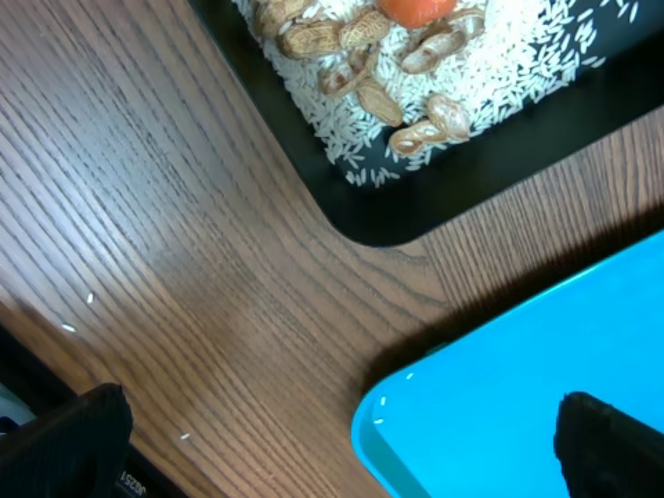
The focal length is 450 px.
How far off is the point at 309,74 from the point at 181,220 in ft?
0.283

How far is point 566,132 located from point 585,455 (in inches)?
4.96

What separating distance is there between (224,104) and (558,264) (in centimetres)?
17.7

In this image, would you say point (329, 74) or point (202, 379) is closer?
point (329, 74)

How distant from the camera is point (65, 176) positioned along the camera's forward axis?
193 millimetres

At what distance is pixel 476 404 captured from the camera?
26.4 centimetres

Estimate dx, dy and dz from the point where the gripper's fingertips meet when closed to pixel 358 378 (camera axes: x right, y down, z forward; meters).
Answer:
(0.013, 0.039, 0.157)

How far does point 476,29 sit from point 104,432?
171 mm

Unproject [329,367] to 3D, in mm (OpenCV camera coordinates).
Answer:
(-1, 65, 247)

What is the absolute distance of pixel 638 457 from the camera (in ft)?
0.226

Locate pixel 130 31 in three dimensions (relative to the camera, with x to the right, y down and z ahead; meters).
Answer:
(-0.075, -0.082, 0.170)

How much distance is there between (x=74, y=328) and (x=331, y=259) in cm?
13.4

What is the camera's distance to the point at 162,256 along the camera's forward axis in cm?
21.2

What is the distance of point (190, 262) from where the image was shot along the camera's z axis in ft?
0.704

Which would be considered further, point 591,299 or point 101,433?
point 591,299

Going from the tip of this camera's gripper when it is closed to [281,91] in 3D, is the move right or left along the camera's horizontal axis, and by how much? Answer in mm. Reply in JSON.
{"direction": "left", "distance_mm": 22}

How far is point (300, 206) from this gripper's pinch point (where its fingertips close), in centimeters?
12.3

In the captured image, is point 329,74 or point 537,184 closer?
point 329,74

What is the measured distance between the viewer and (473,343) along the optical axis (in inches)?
9.50

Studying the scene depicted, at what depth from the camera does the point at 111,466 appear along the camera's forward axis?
0.090 metres

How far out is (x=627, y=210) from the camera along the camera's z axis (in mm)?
214

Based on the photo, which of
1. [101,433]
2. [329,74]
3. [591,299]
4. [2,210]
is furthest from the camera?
[591,299]

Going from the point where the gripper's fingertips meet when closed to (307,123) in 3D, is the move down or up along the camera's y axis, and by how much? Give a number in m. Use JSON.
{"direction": "up", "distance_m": 0.085}

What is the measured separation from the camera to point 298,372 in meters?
0.248

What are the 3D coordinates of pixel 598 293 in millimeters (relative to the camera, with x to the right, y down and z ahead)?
(142, 24, 234)

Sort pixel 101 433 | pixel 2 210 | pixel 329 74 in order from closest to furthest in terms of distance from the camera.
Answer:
pixel 101 433 < pixel 329 74 < pixel 2 210

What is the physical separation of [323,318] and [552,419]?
0.165m
